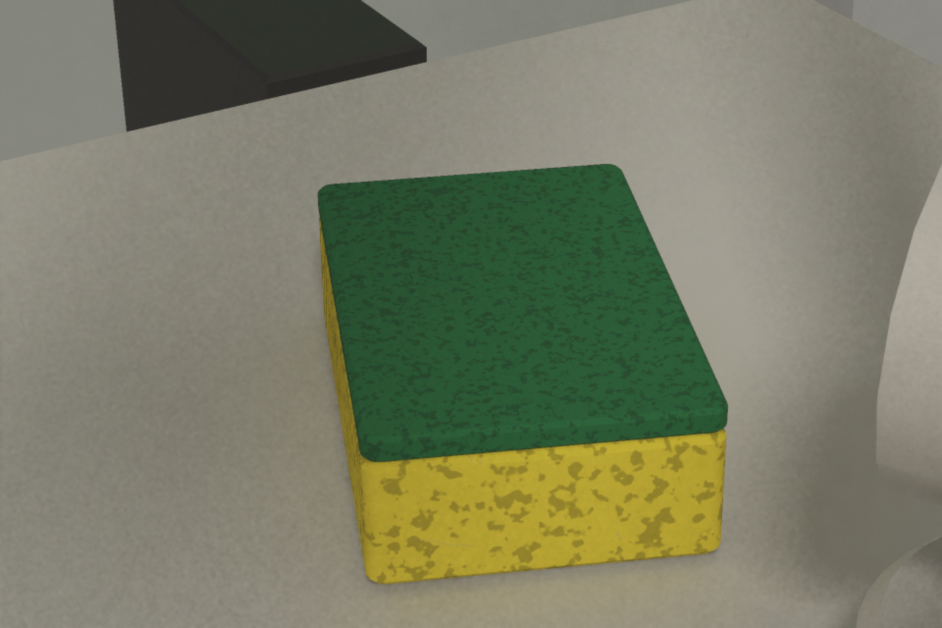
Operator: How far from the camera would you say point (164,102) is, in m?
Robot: Somewhere near 1.718 m.
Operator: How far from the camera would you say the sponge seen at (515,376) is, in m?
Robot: Somewhere near 0.442 m.
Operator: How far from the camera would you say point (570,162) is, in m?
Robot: Somewhere near 0.612 m.
